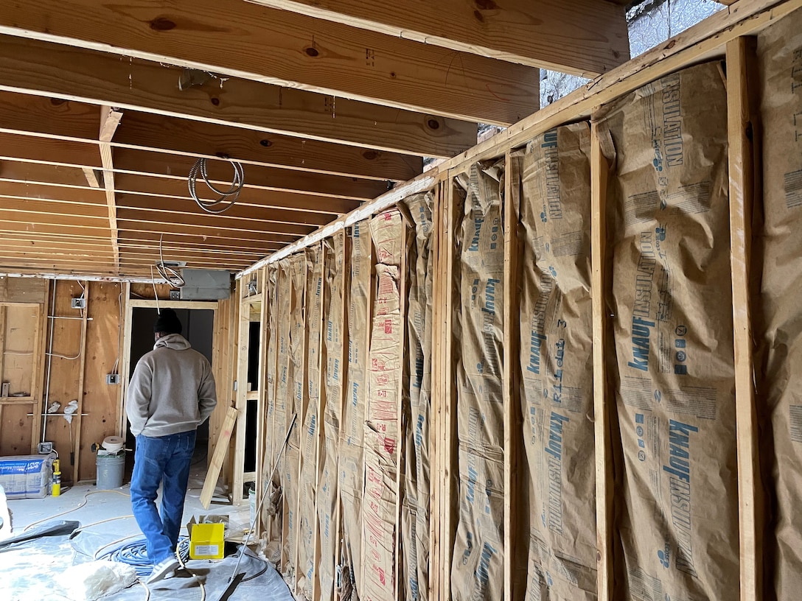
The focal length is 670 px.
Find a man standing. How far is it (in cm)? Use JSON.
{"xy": [166, 434], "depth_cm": 482.3}
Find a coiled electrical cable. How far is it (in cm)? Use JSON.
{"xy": [141, 555], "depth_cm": 491.6}
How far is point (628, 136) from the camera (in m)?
2.262
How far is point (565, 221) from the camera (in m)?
2.416
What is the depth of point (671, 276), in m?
2.146
